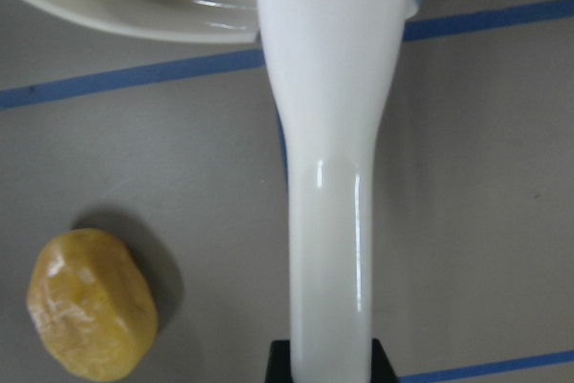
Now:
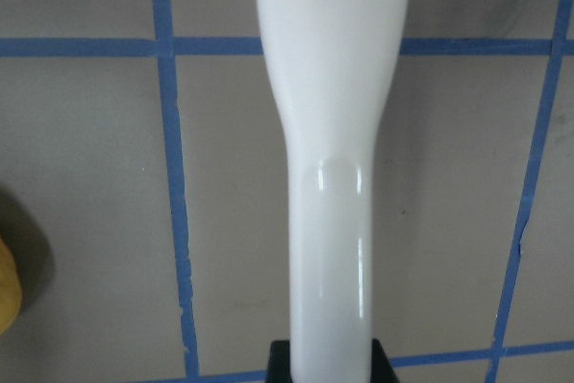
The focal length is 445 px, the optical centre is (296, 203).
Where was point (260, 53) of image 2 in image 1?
hidden
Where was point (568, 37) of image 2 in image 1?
out of view
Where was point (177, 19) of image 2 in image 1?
hidden
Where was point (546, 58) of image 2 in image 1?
out of view
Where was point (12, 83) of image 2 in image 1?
[134, 111]
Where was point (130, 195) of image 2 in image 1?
[251, 209]
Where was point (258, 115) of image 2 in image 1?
hidden
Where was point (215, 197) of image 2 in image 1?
hidden
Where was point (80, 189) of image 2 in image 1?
[203, 207]
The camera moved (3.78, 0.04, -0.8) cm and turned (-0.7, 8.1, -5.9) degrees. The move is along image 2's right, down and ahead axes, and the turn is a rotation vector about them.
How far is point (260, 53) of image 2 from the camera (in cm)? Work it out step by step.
In image 1: hidden, so can't triangulate
Depth by eye ≈ 26.2 cm
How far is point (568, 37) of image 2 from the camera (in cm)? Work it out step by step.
In image 1: out of view, so can't triangulate
Depth by eye ≈ 28.4 cm
